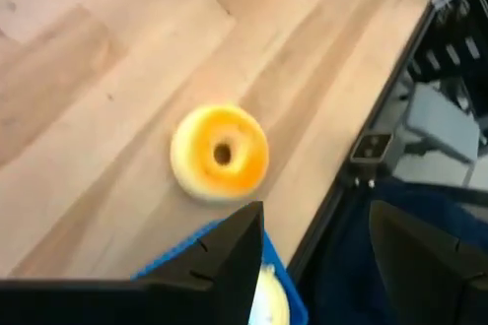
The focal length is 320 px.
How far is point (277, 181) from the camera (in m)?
0.316
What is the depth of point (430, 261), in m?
0.071
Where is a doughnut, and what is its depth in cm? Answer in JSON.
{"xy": [219, 149], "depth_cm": 25.9}
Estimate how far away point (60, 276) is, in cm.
21.0
